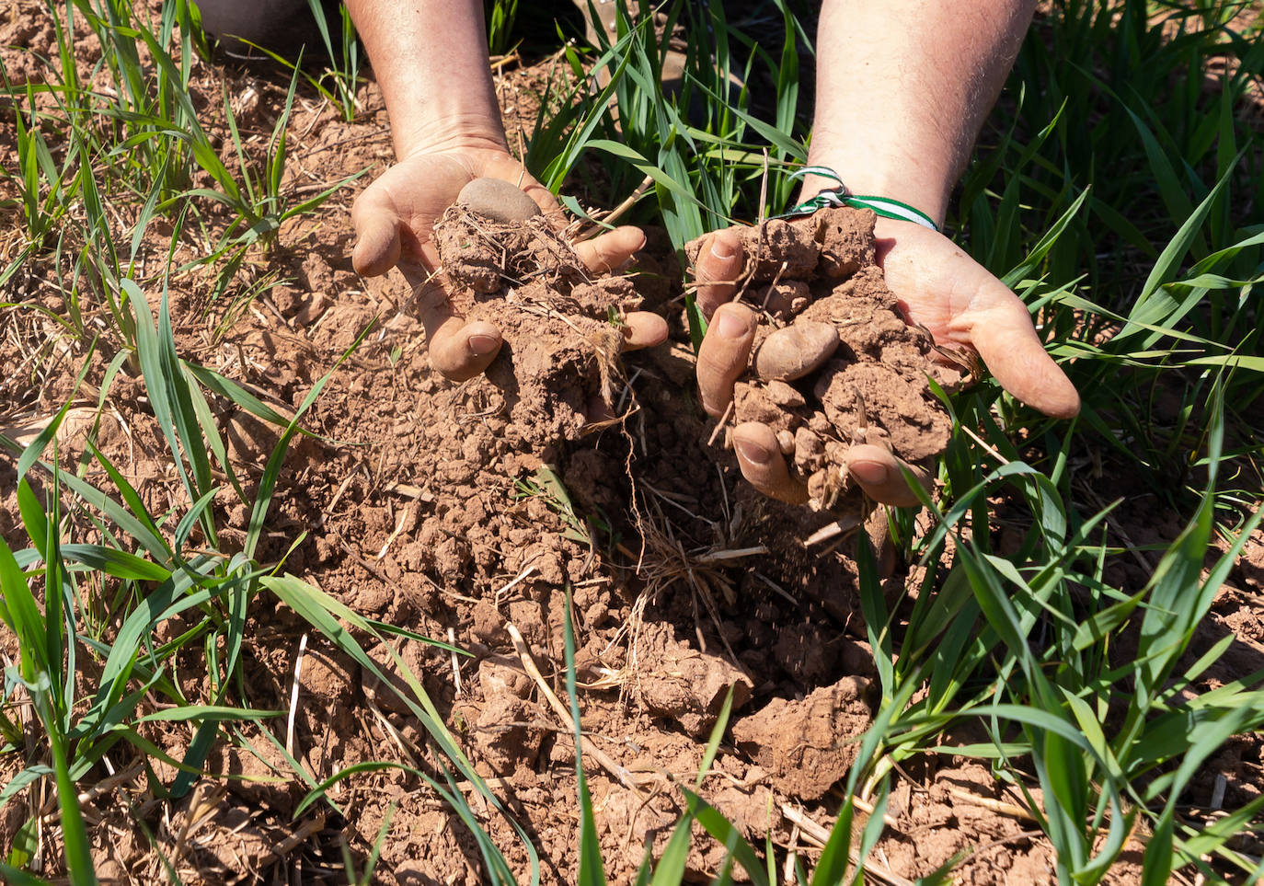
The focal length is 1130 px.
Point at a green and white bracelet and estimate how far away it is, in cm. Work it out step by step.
Position in the image: (855, 201)
Endpoints: (790, 178), (938, 225)
Size in the image = √((938 − 790)² + (225 − 178)²) = 155 px
Physical size ≈ 7.5 cm
Depth = focal length × physical size / size in the image = 1130 × 7.5 / 155 = 54.7 cm
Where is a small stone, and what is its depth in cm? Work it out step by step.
Position in the image: (795, 350)
Endpoints: (754, 371), (837, 330)
Size in the image = √((837 − 754)² + (371 − 330)²) = 93 px
Physical size ≈ 3.7 cm
Depth = focal length × physical size / size in the image = 1130 × 3.7 / 93 = 45.0 cm
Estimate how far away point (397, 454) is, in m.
0.56
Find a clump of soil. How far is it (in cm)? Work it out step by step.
Position in the image: (834, 354)
Endpoints: (794, 220), (860, 506)
Size in the image = √((860 − 794)² + (506 − 220)²) = 294 px
Physical size ≈ 12.2 cm
Depth = focal length × physical size / size in the image = 1130 × 12.2 / 294 = 46.9 cm
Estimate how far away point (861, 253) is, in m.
0.50
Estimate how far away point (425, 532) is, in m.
0.54
